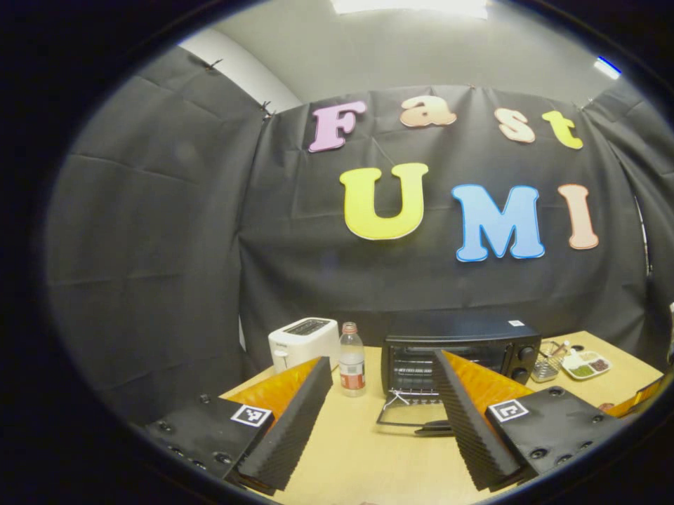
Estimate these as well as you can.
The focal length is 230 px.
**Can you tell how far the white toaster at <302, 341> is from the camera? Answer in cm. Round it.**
Somewhere near 52 centimeters.

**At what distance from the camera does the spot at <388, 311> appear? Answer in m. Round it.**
It's 0.79 meters away.

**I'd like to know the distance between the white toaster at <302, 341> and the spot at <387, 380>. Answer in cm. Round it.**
About 23 centimeters, straight-line.

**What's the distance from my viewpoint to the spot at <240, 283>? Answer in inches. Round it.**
Looks like 39 inches.

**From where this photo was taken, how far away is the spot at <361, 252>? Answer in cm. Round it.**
Estimated at 84 centimeters.

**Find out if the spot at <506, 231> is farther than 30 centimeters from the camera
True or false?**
true

